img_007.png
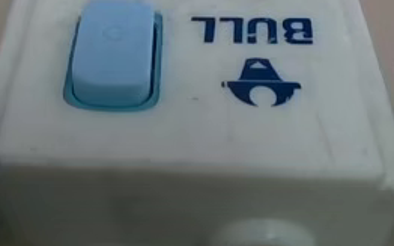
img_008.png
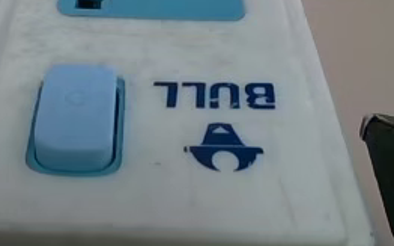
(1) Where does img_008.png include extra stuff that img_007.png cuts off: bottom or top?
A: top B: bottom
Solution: A
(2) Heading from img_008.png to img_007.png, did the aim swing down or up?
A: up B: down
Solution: B
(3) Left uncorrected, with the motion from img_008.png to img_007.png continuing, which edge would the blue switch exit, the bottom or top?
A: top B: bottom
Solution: A
